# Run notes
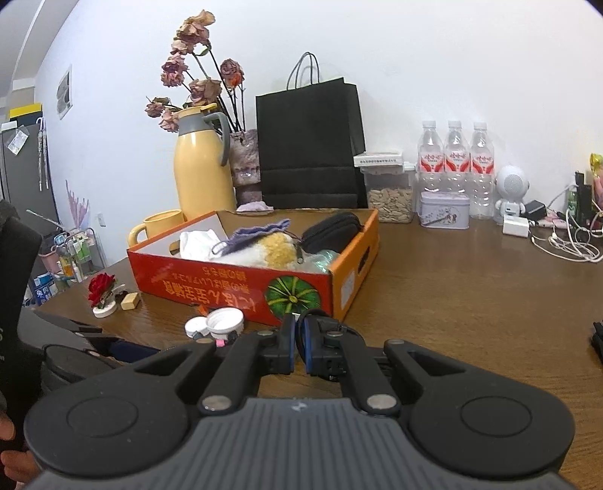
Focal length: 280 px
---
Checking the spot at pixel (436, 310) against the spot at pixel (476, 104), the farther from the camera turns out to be the spot at pixel (476, 104).
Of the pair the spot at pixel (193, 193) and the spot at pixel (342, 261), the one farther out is the spot at pixel (193, 193).
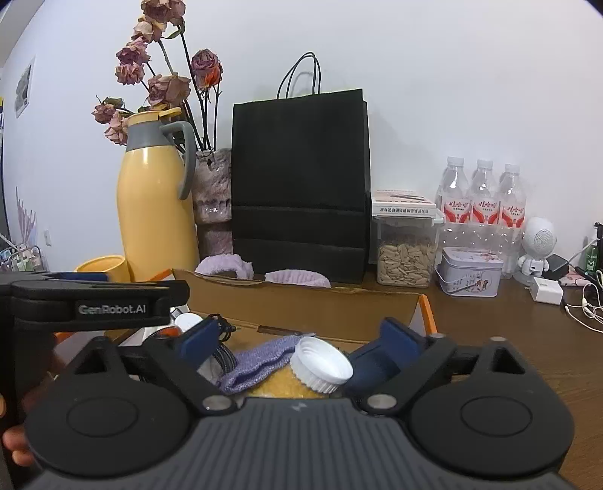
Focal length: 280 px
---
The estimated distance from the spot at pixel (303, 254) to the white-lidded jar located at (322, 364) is 0.35 meters.
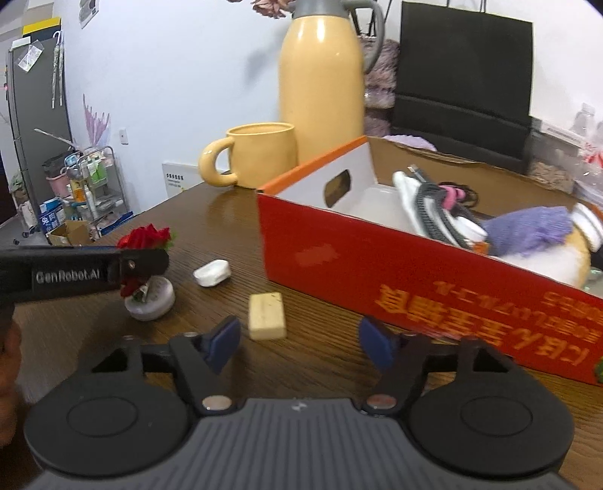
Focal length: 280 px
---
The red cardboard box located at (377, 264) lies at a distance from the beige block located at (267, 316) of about 0.07 meters.
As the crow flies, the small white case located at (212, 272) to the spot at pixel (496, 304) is 0.19 meters.
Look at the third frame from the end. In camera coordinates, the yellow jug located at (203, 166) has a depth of 0.59 meters.
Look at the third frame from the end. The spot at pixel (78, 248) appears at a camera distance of 1.39 meters.
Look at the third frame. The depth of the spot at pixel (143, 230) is 0.18 meters.
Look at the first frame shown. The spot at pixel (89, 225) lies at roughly 1.58 meters from the camera.
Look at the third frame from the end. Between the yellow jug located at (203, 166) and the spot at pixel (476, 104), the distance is 0.66 meters.
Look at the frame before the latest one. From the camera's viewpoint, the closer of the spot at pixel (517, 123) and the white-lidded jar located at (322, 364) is the white-lidded jar located at (322, 364).
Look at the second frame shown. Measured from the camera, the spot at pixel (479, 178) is 0.45 meters away.
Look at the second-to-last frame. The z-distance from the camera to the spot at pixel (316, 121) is 0.43 meters.
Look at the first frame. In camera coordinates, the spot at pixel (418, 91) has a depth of 0.55 meters.
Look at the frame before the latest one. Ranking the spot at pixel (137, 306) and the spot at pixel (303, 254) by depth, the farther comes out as the spot at pixel (303, 254).
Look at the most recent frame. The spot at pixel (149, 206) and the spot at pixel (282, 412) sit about 1.56 meters from each other.
